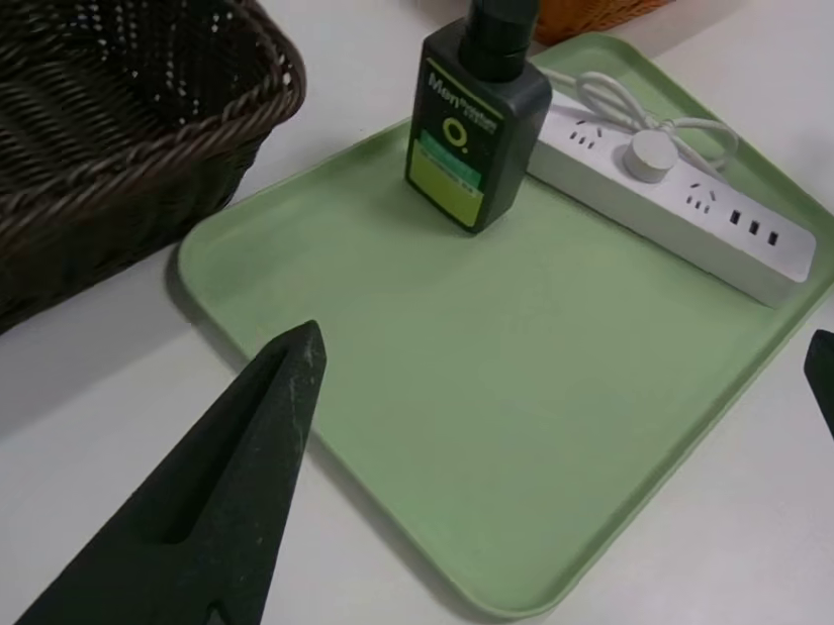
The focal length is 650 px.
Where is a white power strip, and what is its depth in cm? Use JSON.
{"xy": [676, 202], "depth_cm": 40.8}
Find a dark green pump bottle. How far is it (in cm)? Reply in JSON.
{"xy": [475, 126], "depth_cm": 32.9}
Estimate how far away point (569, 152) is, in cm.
40.5
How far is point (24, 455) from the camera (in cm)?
28.5
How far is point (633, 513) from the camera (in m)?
0.330
